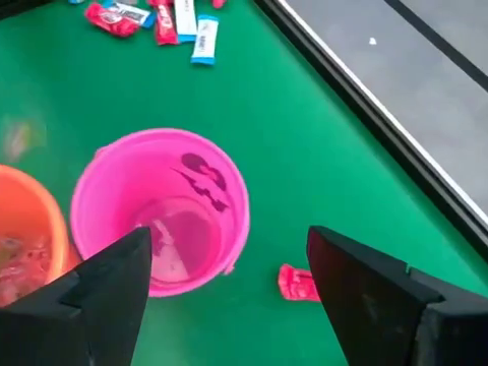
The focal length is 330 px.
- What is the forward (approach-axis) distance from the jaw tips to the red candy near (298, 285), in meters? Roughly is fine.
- About 0.19 meters.
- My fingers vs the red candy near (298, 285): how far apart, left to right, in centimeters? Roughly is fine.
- Right by 9 centimeters.
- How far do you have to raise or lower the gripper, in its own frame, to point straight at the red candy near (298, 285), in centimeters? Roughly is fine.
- Down by 16 centimeters.
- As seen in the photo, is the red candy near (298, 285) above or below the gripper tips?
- Below.
